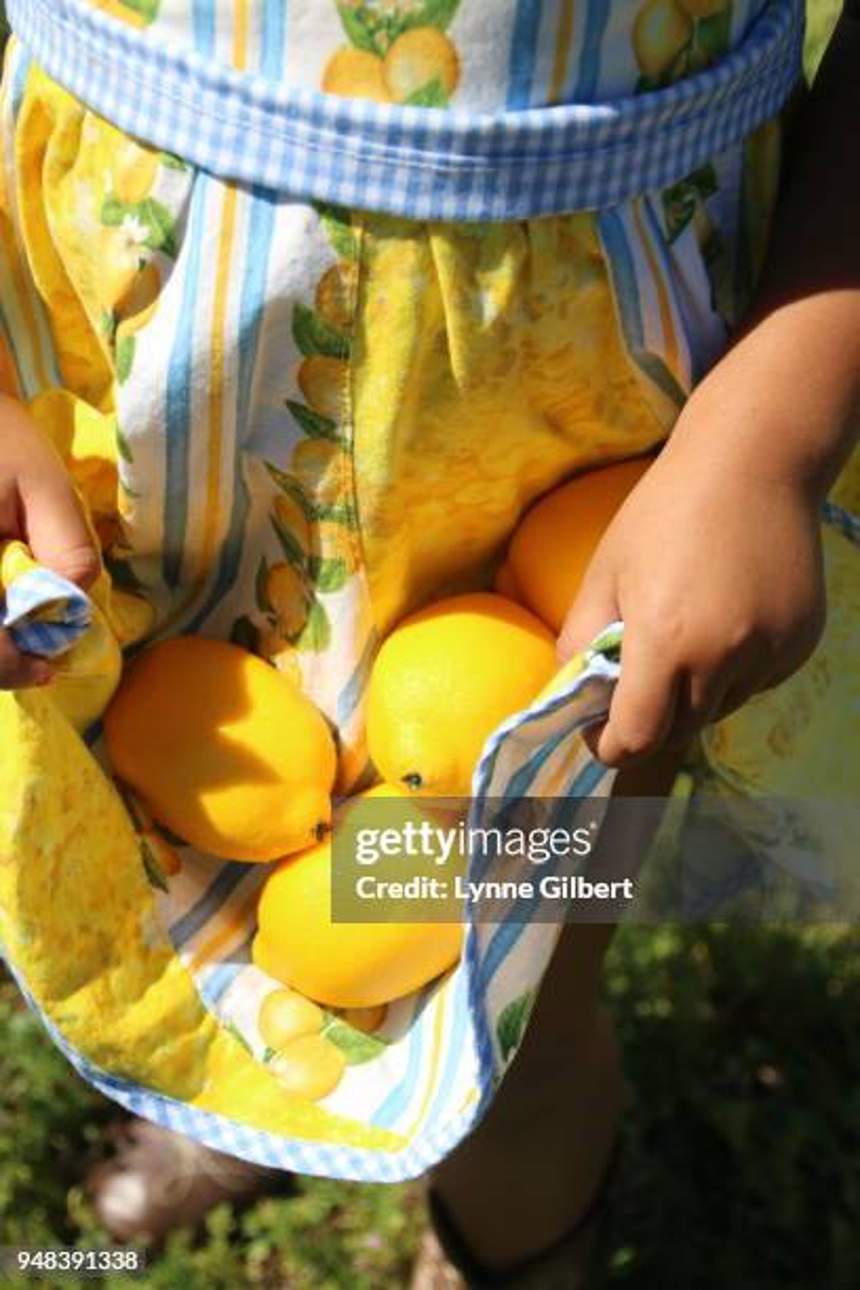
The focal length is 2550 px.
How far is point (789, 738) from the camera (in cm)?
87.1
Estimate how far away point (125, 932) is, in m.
0.83
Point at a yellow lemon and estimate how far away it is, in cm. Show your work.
Location: (222, 749)
Edges: (129, 667), (319, 833)
Apparent size = √((319 - 129)² + (833 - 667)²) = 252 px
True size ≈ 8.0 cm
Distance from the camera = focal length × true size / apparent size = 2550 × 8.0 / 252 = 81.0 cm
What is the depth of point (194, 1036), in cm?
82.8
